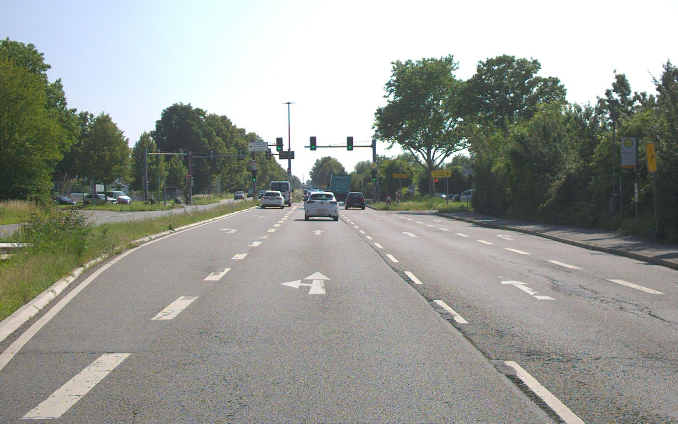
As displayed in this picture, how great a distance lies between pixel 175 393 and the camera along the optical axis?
952 cm

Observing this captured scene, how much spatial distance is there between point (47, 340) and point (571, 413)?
241 inches

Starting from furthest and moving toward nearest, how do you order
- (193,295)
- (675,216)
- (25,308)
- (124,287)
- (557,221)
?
(557,221), (675,216), (124,287), (193,295), (25,308)

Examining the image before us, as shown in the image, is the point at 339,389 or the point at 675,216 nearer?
the point at 339,389

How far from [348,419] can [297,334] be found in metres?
4.81

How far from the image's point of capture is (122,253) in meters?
25.7

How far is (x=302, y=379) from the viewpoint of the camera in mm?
10163

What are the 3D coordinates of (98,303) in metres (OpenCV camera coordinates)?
(-3.24, 1.29, 16.48)

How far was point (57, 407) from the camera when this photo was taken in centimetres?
888

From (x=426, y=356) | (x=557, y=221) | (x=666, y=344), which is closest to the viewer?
(x=426, y=356)

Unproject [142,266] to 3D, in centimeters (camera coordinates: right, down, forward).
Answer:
(-371, 111, 2316)

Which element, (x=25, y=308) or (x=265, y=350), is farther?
(x=25, y=308)

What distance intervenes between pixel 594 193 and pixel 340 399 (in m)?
43.2

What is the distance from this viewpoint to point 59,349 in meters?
11.9

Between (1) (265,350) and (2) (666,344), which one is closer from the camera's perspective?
(1) (265,350)

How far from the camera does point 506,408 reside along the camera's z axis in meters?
8.83

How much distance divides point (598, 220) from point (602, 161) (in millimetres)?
3042

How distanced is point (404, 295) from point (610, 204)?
3175 cm

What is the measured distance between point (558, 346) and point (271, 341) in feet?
9.65

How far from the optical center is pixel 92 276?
67.0ft

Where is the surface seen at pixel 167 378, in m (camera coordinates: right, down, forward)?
(-1.43, 1.44, 10.23)

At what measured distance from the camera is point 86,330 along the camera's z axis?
532 inches

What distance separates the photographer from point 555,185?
185 ft
